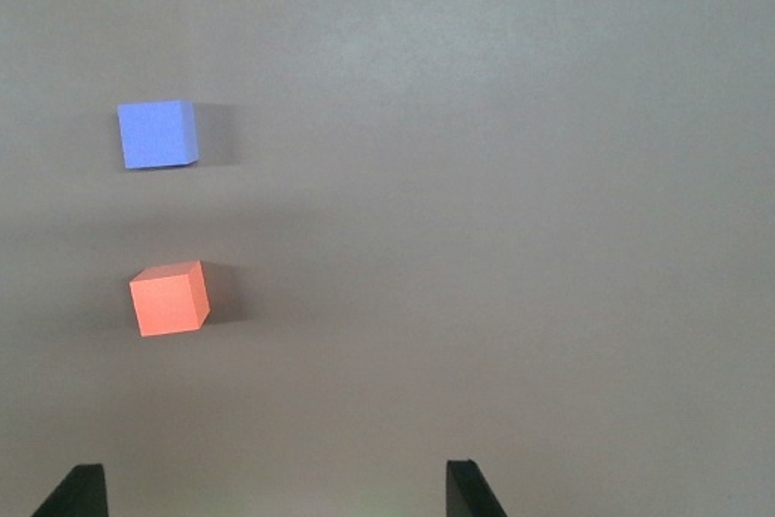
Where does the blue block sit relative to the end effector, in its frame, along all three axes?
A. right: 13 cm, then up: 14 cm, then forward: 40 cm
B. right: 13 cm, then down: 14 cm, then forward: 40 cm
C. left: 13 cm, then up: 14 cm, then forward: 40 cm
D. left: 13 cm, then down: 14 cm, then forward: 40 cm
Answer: C. left: 13 cm, then up: 14 cm, then forward: 40 cm
